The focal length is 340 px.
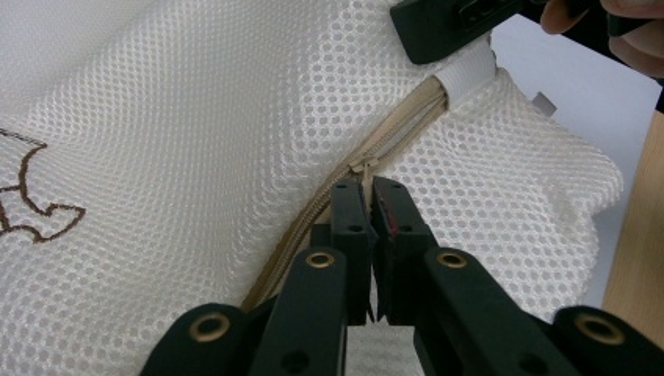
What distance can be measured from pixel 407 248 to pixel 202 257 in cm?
8.8

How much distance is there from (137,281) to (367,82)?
11.5 centimetres

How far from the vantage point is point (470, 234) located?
0.334ft

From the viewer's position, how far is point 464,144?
13.8 centimetres

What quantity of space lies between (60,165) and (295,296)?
167 mm

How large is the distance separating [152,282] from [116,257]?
0.066 ft

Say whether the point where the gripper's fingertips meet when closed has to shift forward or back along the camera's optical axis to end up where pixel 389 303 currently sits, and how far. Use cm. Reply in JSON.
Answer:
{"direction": "back", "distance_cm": 3.5}

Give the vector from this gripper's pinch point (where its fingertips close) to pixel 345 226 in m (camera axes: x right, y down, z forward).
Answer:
(-0.007, 0.001, -0.035)

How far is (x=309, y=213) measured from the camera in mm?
110

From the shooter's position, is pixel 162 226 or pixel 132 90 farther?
pixel 132 90

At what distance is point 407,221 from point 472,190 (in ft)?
0.141

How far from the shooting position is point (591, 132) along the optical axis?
0.993 feet

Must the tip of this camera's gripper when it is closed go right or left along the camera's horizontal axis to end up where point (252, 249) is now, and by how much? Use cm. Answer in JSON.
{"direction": "left", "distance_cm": 3.7}

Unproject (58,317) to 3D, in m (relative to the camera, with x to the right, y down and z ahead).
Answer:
(-0.086, 0.041, 0.107)

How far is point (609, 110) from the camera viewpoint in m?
0.326

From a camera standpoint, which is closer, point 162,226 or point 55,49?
point 162,226

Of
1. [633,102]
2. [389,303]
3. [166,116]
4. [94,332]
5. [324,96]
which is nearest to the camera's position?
[389,303]

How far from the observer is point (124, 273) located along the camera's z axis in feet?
0.409

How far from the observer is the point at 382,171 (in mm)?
112

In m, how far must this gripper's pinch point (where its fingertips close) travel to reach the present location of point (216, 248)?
0.058

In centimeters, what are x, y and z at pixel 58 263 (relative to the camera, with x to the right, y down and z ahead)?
(-10.0, 2.8, 12.3)

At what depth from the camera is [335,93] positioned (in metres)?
0.136

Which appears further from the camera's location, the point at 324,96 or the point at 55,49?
the point at 55,49

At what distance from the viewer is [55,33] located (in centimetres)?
22.6

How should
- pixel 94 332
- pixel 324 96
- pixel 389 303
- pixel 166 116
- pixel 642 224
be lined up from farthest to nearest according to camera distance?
1. pixel 642 224
2. pixel 166 116
3. pixel 324 96
4. pixel 94 332
5. pixel 389 303

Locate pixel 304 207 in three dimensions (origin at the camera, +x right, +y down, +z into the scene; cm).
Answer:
(-0.9, 0.6, 11.4)

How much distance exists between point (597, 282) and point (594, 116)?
17.8 centimetres
